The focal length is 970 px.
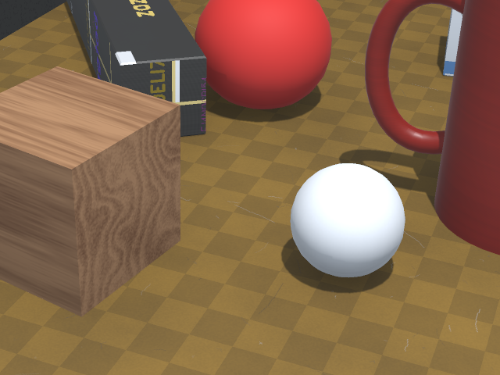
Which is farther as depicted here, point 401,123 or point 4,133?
point 401,123

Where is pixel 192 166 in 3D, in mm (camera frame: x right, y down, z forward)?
(-26, -9, 438)

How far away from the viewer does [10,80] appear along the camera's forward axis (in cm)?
51.2

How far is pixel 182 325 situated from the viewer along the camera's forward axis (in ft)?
1.11

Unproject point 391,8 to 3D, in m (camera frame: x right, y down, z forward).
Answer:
(0.056, -0.071, 0.383)

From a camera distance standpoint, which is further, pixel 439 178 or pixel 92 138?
pixel 439 178

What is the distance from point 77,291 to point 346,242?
96mm

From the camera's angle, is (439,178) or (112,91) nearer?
(112,91)

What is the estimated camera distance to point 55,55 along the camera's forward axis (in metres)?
0.54

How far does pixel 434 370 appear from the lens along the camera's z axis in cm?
32.3

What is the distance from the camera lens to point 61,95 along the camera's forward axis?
359mm

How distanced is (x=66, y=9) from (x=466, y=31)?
316 millimetres

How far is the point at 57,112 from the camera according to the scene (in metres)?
0.35

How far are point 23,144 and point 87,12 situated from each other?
21.4 centimetres

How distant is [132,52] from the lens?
1.464ft

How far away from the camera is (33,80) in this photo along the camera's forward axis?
1.214ft

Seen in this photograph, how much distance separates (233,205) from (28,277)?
0.10 metres
